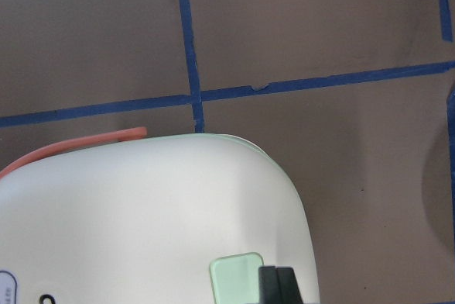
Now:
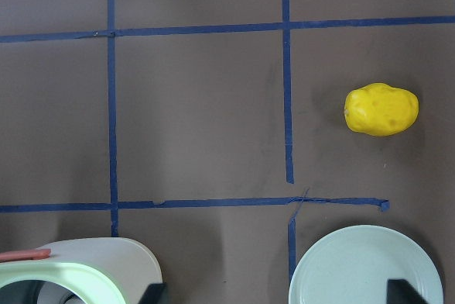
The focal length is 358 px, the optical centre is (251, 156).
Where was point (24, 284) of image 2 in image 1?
hidden
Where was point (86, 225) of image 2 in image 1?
[158, 129]
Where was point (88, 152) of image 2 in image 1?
[150, 22]
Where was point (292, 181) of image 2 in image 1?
[450, 38]
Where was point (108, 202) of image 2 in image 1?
[187, 92]
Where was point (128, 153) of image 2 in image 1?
[209, 19]
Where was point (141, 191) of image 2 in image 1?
[234, 73]
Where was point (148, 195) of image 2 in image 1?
[243, 78]
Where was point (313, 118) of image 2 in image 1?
out of view
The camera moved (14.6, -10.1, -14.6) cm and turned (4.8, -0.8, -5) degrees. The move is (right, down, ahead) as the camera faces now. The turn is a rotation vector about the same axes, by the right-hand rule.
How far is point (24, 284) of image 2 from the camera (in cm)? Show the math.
Match in image 1: hidden, so can't triangulate
Depth by eye ≈ 41.0 cm
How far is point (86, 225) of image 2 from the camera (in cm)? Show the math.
Match in image 1: (158, 129)
Lens distortion: small
With the camera's turn undone = (158, 129) rotated by (-4.8, 0.8, 5) degrees = (165, 151)
Disparity in x = 165 - 86 = 79 px
Pixels from centre = 165 - 251 = -86 px
Depth = (focal length * move right - pixels from centre * move ahead) / disparity = (358 * 14.6 - (-86) * (-14.6)) / 79 = (5226.8 - 1255.6) / 79 = 3971.2 / 79 = 50.3 cm
